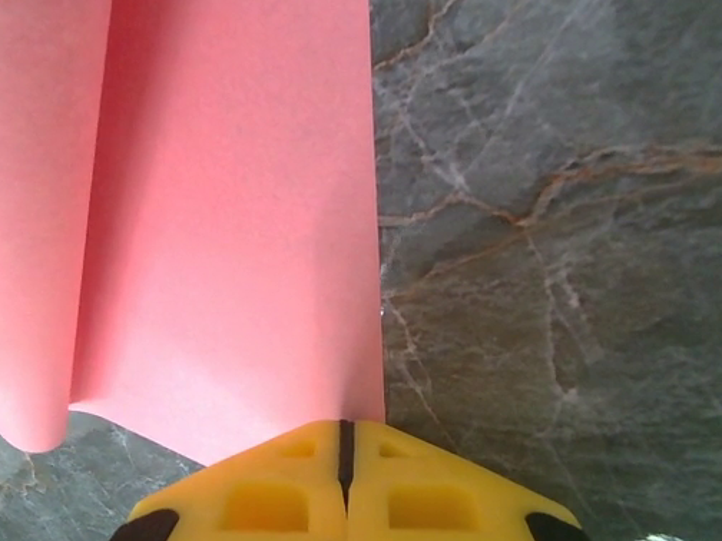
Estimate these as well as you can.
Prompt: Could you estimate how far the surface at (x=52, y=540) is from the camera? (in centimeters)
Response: About 19.2cm

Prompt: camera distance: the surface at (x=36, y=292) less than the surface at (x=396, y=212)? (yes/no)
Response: No

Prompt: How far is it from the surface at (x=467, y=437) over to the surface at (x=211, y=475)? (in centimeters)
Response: About 3.6cm

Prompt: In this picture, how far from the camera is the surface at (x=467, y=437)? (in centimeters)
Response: About 8.3cm

